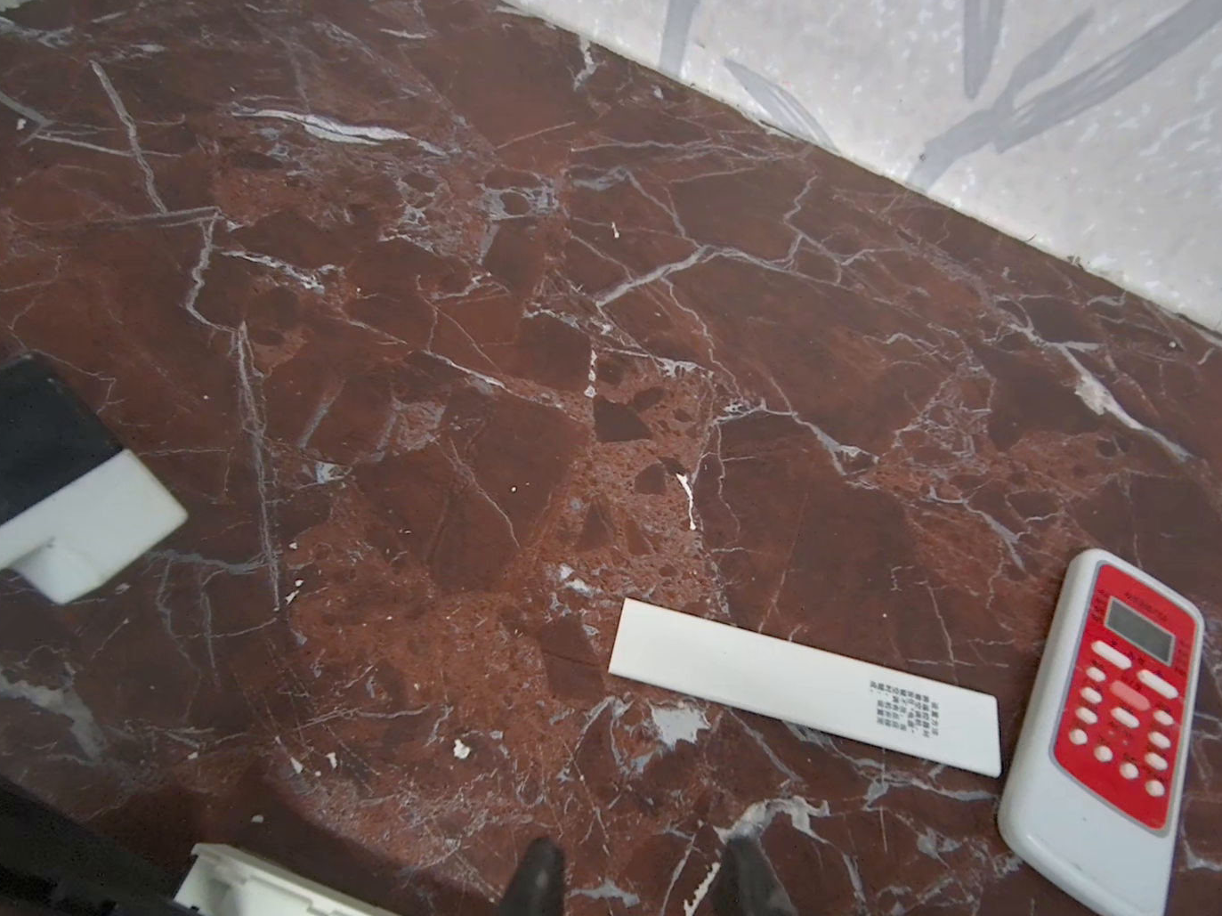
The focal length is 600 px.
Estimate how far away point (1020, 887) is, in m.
0.213
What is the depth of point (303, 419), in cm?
26.3
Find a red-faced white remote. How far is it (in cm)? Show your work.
Position in the image: (1104, 741)
Opposite edges: (1076, 898), (1129, 564)
Size in the image = sqrt((1129 - 1076)^2 + (898 - 564)^2) = 338 px
Real size ≈ 13.3 cm
Depth = focal length * real size / size in the image = 600 * 13.3 / 338 = 23.6 cm
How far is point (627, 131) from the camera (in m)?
0.390
